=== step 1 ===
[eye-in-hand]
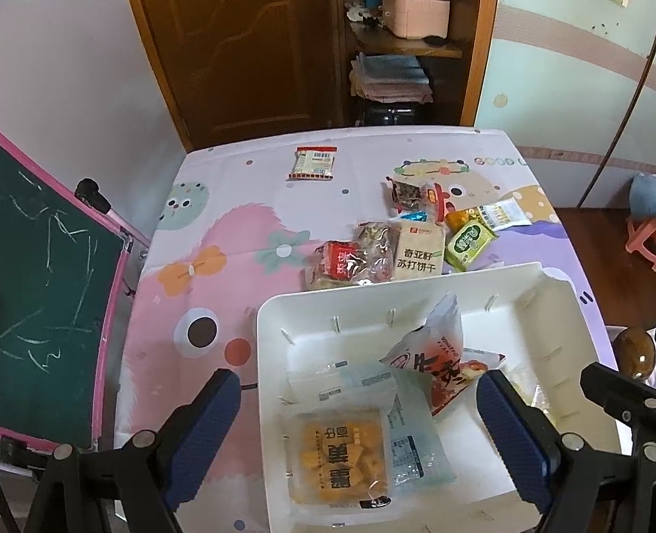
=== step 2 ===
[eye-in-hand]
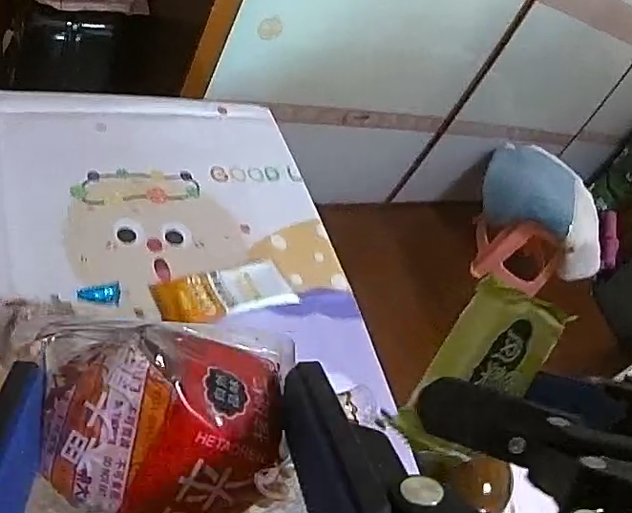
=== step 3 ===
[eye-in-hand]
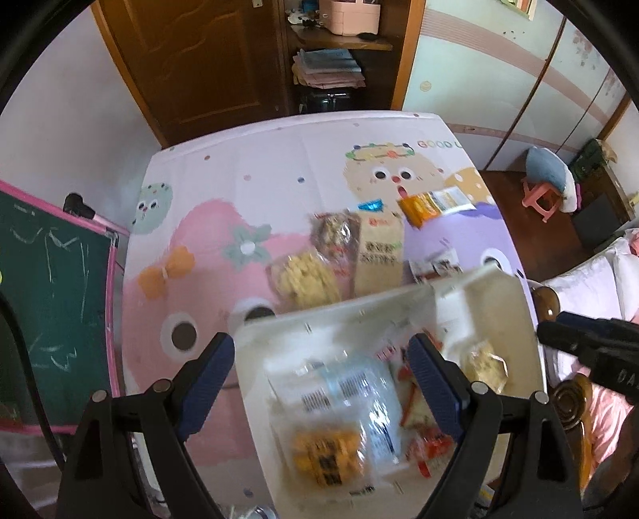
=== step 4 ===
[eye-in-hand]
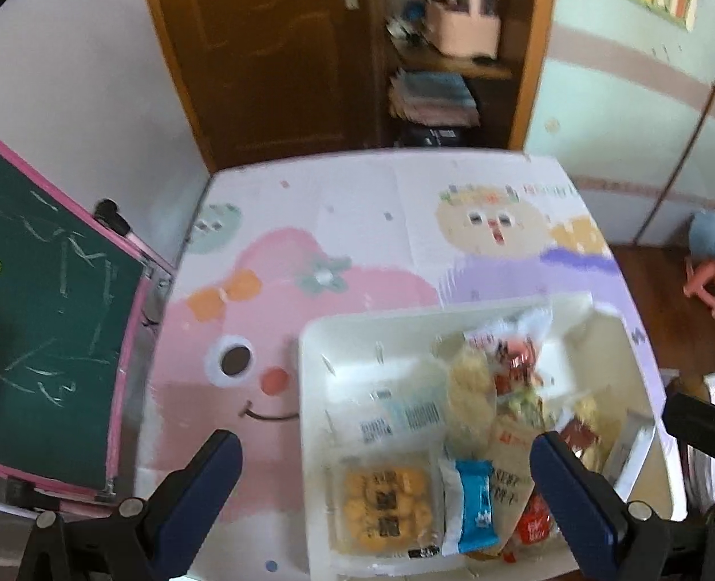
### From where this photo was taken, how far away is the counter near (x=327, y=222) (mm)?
About 501 mm

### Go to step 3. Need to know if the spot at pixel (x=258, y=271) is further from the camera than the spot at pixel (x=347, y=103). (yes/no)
No

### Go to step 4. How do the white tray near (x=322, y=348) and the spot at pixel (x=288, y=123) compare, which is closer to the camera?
The white tray near (x=322, y=348)

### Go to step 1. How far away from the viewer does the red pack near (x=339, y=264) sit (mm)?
About 341 mm

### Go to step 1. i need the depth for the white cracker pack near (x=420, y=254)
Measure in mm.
About 366 mm

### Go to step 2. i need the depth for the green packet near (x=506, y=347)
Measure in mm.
About 179 mm

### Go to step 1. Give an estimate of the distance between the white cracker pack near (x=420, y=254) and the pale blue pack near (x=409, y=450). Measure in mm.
About 218 mm

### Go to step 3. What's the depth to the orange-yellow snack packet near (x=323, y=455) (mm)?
About 180 mm

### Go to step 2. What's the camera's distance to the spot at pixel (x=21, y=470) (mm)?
About 87 mm

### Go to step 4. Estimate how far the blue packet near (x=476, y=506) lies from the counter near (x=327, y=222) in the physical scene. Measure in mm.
About 405 mm

